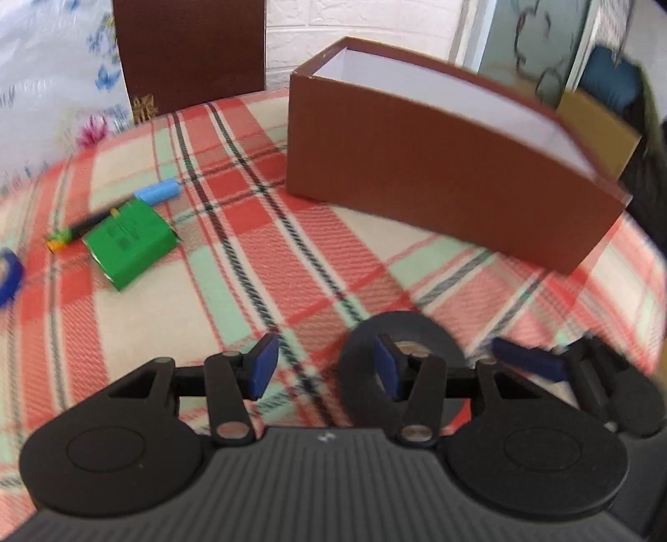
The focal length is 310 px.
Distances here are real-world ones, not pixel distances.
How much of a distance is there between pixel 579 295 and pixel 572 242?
0.178 ft

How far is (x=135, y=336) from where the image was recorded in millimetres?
169

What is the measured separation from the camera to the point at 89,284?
0.186 meters

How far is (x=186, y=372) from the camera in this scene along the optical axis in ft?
0.287

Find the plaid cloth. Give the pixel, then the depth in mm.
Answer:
(271, 259), 219 mm

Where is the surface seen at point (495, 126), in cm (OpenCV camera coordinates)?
(21.0, -17.5, 31.1)

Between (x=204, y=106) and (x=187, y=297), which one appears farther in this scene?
(x=204, y=106)

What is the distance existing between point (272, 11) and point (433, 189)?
388 mm

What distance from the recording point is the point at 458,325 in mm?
194

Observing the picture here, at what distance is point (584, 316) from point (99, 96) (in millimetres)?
592

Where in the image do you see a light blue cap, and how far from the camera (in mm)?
[156, 193], 237 mm

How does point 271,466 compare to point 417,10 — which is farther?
point 417,10

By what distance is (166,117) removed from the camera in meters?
0.341

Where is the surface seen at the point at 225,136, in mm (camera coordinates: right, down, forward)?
(-110, -147, 311)

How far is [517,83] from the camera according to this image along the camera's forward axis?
0.752 m

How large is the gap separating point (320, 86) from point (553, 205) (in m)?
0.189

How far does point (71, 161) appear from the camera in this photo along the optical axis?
277 mm

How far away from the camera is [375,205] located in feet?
0.800

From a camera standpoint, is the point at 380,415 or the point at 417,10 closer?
the point at 380,415
